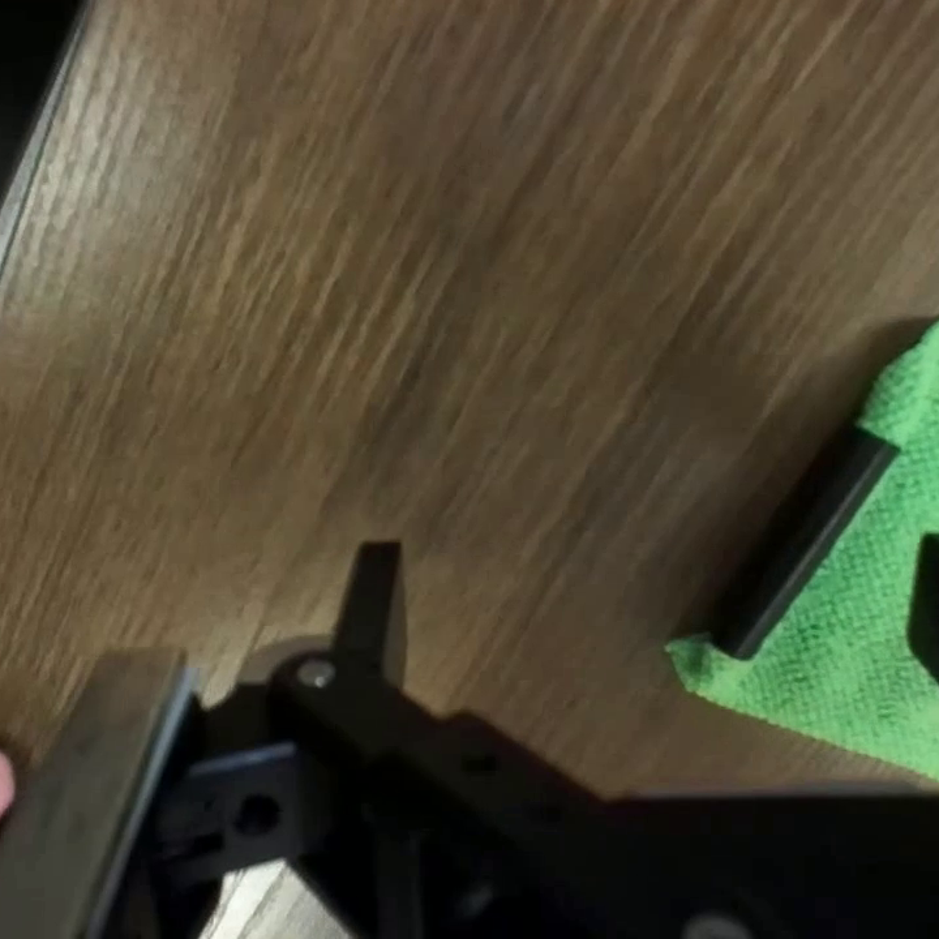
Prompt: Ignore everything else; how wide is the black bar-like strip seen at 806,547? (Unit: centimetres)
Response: 1.3 centimetres

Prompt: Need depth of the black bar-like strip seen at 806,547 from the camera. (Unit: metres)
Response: 0.178 metres

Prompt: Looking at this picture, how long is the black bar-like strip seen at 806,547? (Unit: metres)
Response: 0.050 metres

